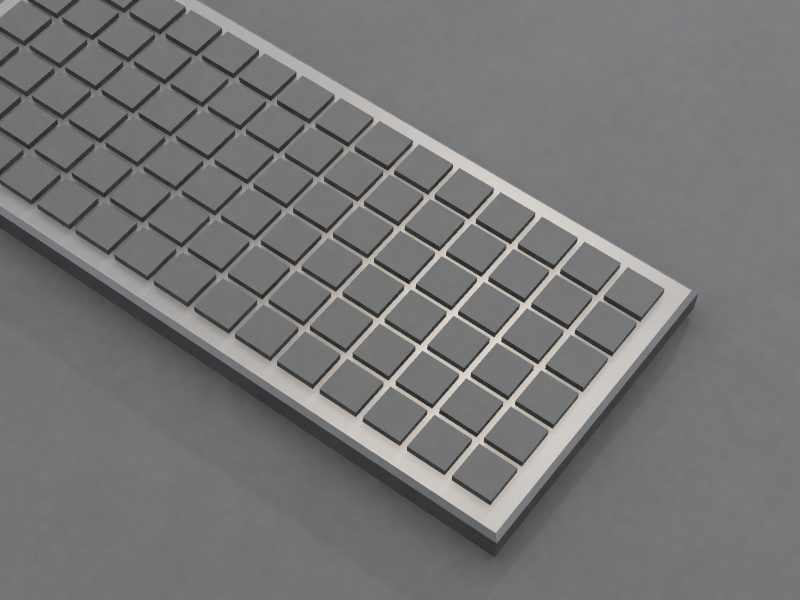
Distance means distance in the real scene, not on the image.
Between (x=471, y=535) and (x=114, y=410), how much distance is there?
13.6cm

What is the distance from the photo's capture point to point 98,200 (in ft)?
2.29

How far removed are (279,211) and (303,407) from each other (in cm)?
8.5

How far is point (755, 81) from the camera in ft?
2.51

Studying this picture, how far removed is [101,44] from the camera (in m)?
0.74

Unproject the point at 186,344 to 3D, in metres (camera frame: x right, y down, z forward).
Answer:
(-0.077, 0.016, 0.672)

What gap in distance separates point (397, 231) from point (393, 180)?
0.073 ft

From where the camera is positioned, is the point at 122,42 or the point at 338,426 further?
the point at 122,42

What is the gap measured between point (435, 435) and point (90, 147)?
18.1 cm

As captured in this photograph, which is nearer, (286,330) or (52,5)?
(286,330)

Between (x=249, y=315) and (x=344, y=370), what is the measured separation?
0.04 m

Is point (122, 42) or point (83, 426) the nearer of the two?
point (83, 426)

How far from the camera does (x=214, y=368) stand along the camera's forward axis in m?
0.67

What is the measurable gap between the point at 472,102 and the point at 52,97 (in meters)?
0.17

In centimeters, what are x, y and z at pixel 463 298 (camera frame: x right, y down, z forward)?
(2.3, -0.1, 67.9)

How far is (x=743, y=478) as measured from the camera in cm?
65.6

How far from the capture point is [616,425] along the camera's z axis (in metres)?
0.67

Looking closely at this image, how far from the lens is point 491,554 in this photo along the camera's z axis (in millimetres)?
633

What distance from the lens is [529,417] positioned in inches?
25.63

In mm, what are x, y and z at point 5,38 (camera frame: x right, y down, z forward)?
(-157, -104, 741)

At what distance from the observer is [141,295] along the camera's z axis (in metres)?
0.68
